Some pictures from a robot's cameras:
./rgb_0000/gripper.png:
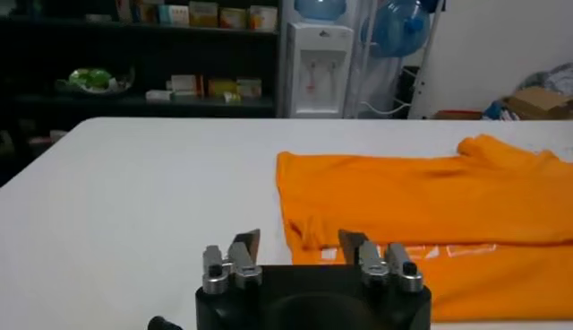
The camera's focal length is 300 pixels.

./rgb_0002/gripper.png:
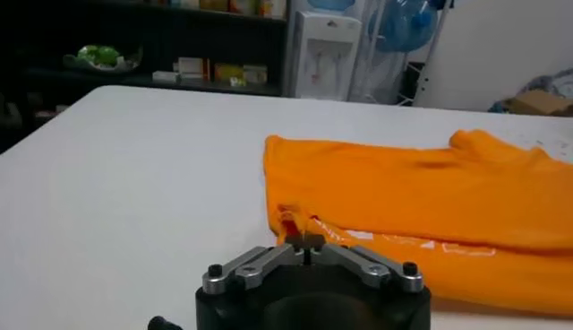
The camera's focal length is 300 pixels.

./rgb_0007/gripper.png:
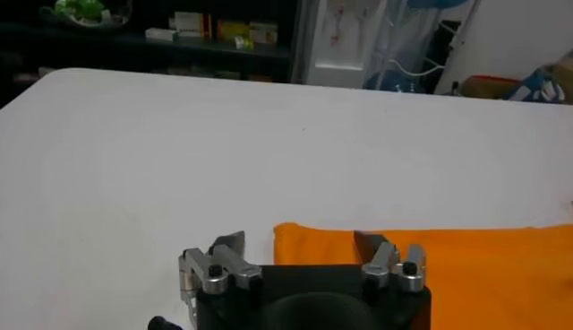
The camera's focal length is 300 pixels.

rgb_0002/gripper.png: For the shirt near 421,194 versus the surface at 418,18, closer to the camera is the shirt near 421,194.
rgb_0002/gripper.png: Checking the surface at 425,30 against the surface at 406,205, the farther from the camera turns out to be the surface at 425,30.
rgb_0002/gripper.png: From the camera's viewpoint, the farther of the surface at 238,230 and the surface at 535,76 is the surface at 535,76.
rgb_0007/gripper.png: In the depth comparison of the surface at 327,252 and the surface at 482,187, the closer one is the surface at 327,252.
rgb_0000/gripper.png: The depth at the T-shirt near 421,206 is 375mm.
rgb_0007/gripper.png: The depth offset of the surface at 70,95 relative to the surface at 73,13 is -945mm.
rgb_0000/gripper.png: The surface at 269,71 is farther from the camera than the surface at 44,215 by 1448mm.
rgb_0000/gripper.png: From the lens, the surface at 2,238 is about 296mm away.
